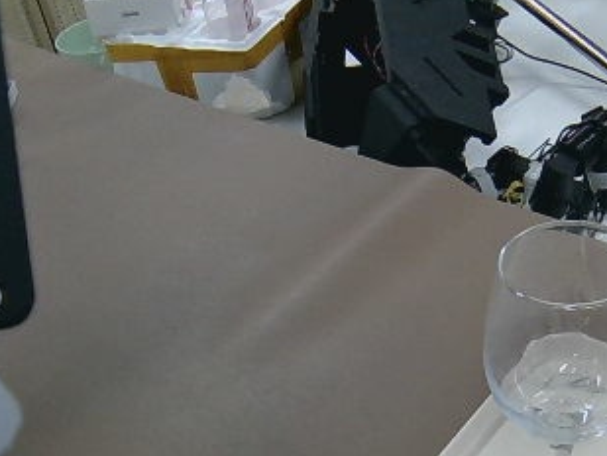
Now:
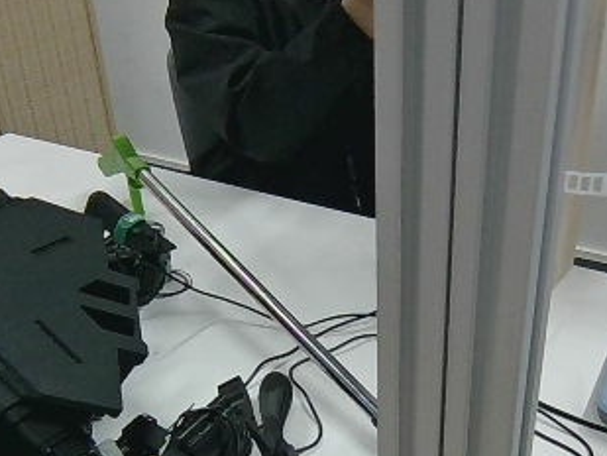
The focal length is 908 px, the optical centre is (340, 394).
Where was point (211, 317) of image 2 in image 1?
[536, 81]
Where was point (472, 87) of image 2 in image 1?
out of view
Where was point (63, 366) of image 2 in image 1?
[450, 96]
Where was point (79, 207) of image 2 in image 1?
out of view
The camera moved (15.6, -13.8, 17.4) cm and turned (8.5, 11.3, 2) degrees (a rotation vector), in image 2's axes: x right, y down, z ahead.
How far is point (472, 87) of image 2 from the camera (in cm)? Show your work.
Match in image 1: out of view, so can't triangulate
Depth by eye: about 29.2 cm
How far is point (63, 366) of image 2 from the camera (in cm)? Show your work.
Match in image 1: (450, 96)
Lens distortion: small
Without the rotation = (450, 96) rotated by (-8.5, -11.3, -2) degrees = (261, 240)
Shift in x = 261 - 63 = 198 px
Pixels from centre = 261 - 340 = -79 px
Depth = (focal length * move right - pixels from centre * move ahead) / shift = (908 * 15.6 - (-79) * 17.4) / 198 = (14164.8 - (-1374.6)) / 198 = 15539.4 / 198 = 78.5 cm
